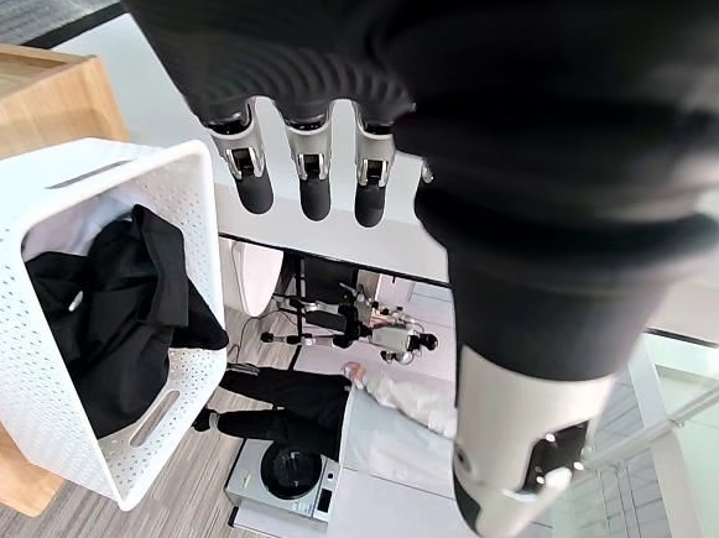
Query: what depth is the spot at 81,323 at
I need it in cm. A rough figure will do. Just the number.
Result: 36
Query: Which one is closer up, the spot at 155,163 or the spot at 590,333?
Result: spot at 590,333
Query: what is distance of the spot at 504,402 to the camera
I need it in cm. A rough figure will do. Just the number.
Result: 7
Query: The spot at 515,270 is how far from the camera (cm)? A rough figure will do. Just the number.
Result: 6
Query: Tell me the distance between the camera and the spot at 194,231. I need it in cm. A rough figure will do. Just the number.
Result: 43
